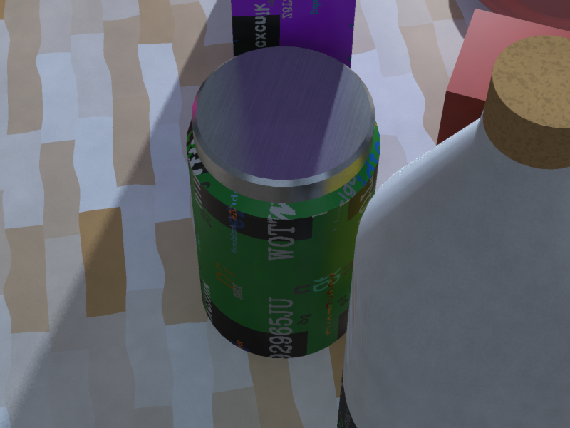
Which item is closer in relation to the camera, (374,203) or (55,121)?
(374,203)

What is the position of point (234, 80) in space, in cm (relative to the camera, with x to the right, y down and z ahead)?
(-2.2, -5.7, 49.7)

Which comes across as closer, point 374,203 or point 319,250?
point 374,203

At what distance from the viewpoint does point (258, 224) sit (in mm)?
484

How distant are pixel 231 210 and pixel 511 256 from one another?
0.666 ft

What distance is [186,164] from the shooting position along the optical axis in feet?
2.154

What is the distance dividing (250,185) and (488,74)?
0.202 m

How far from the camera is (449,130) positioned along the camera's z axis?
0.634 m

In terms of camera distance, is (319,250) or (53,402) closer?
(319,250)

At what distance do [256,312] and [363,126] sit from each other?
114mm

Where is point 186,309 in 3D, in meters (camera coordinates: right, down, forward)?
(-0.052, 0.050, 0.601)

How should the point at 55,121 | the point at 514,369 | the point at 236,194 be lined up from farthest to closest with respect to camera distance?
1. the point at 55,121
2. the point at 236,194
3. the point at 514,369

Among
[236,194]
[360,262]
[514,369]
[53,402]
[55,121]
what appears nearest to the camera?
[514,369]

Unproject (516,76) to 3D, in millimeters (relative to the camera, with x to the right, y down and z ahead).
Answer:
(56, -33, 279)

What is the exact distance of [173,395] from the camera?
22.53 inches

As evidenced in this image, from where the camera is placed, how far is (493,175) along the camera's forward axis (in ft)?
0.960

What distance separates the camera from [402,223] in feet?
1.057

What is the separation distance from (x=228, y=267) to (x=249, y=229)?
0.130ft

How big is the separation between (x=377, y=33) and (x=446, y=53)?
45 millimetres

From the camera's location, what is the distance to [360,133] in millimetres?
480

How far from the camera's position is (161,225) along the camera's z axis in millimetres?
632

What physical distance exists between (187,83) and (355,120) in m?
0.229

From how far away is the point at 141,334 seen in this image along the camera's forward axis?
59.2 cm
